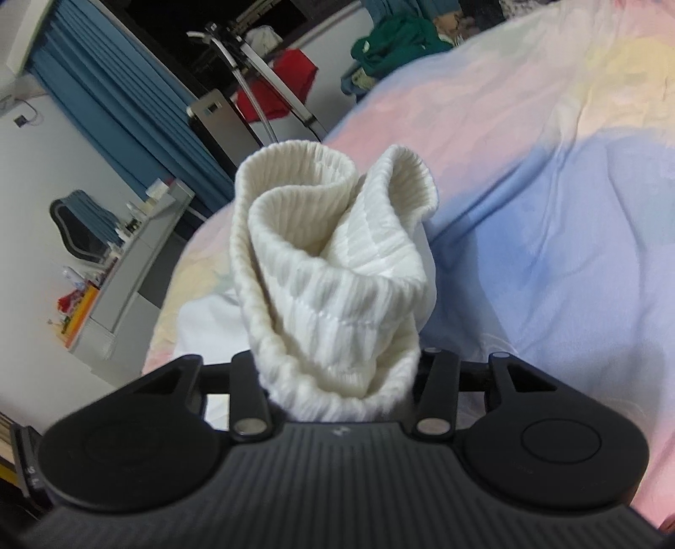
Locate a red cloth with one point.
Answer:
[291, 85]

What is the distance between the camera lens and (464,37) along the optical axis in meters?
1.049

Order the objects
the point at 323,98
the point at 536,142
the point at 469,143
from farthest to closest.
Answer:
the point at 323,98, the point at 469,143, the point at 536,142

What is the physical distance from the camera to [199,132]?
0.991m

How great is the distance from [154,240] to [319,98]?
124.3cm

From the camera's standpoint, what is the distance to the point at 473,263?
0.263 m

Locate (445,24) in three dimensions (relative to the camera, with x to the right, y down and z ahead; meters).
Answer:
(0.517, -1.206, 1.181)

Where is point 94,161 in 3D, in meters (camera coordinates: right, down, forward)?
(-1.786, -0.737, 1.642)

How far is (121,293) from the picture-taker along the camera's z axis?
1.212 meters

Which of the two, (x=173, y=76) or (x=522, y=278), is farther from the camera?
(x=173, y=76)

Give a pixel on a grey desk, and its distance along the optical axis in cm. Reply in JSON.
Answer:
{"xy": [135, 254], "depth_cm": 136.8}

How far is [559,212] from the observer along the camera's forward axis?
230 mm

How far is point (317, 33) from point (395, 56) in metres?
0.644

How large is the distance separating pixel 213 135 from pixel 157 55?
4.144 feet

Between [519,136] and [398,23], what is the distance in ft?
4.240

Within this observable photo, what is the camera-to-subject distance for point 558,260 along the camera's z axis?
0.683 feet

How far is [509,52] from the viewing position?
1.423 feet

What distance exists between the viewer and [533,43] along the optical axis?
405 mm

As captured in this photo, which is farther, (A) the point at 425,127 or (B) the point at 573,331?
(A) the point at 425,127
